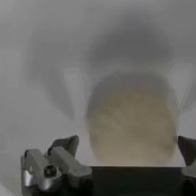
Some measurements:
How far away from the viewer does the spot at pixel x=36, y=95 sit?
Approximately 9.7in.
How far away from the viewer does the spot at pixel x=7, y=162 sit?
Approximately 10.0in.
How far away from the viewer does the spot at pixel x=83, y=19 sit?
Approximately 9.4in.
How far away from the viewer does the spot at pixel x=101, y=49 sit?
Approximately 9.6in.
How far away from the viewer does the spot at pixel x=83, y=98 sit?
Approximately 9.9in.
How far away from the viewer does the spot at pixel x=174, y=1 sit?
Approximately 9.3in.
